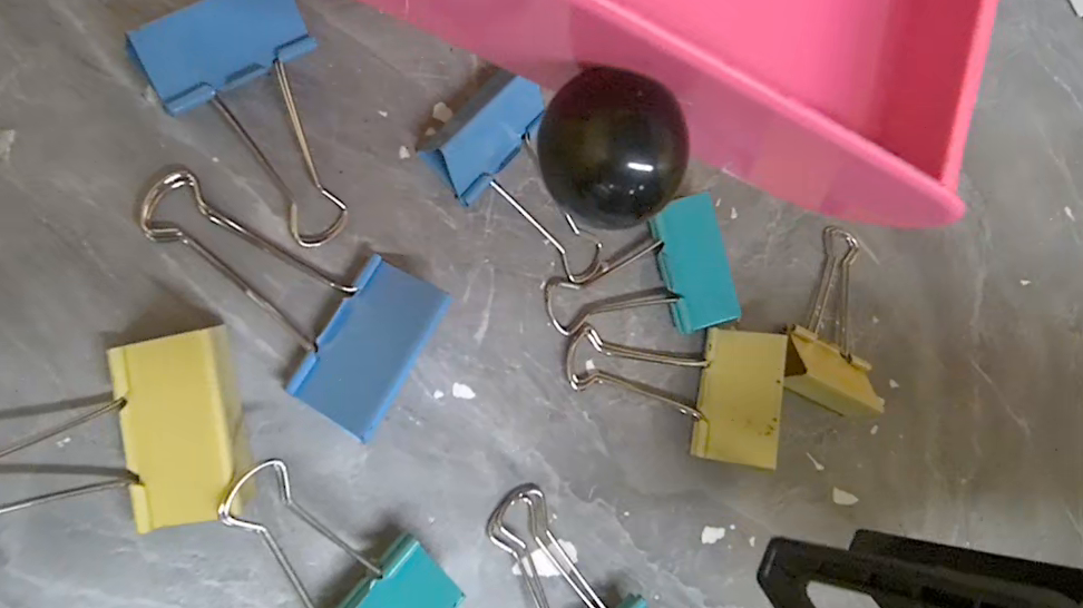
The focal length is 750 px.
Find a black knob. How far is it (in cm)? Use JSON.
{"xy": [616, 126], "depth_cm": 14.1}
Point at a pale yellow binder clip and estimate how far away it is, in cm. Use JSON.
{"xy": [178, 400], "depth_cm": 21.2}
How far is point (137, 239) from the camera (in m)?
0.227
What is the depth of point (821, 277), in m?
0.359
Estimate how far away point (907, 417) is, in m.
0.374
